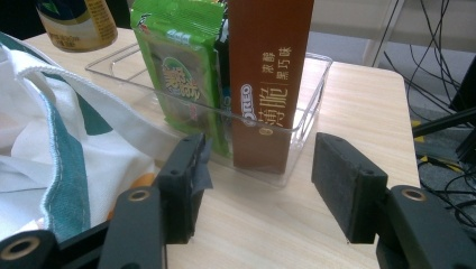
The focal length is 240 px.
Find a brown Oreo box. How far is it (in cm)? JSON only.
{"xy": [268, 22], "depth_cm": 15.8}
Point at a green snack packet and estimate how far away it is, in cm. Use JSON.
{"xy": [175, 25], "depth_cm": 19.6}
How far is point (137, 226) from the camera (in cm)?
5.4
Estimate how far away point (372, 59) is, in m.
1.504
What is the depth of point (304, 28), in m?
0.156
